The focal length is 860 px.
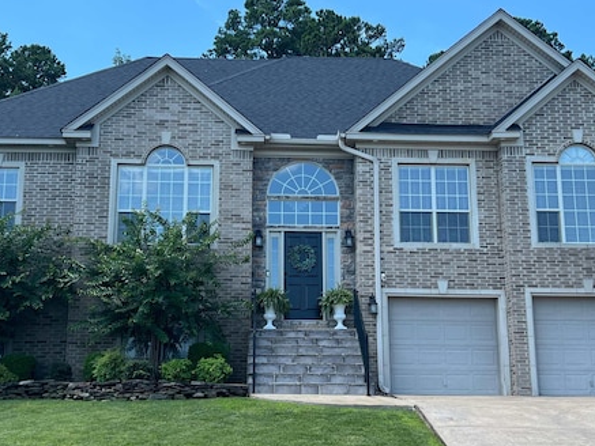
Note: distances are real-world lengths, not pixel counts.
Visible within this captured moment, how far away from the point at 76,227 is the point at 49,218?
1.01 meters

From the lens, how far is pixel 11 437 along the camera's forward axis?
36.8ft

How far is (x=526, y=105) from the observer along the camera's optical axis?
58.9 ft

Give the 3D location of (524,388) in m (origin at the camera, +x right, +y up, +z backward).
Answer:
(4.47, -3.25, -16.98)

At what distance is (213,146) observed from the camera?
1824 cm

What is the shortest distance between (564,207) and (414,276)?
345 cm

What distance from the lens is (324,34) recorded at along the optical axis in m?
40.7

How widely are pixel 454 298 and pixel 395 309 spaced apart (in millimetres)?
1227

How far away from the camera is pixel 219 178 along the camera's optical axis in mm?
18113

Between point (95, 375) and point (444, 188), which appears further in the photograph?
point (444, 188)

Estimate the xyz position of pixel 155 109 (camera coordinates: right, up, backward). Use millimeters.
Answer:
(-3017, 2423, -18312)

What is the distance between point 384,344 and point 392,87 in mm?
7570

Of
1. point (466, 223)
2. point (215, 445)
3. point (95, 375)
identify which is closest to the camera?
point (215, 445)

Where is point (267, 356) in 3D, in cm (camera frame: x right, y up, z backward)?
(-57, -254, -1635)

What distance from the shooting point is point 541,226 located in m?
17.8

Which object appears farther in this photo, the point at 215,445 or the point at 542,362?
the point at 542,362

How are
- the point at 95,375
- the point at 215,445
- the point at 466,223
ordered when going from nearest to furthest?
the point at 215,445, the point at 95,375, the point at 466,223

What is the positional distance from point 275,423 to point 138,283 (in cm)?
459

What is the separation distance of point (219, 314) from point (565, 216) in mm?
7378

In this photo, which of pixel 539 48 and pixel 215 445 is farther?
pixel 539 48

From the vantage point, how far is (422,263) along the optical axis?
17.7m

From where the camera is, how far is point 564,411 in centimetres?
1411

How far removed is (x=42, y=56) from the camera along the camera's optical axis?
44.1 meters
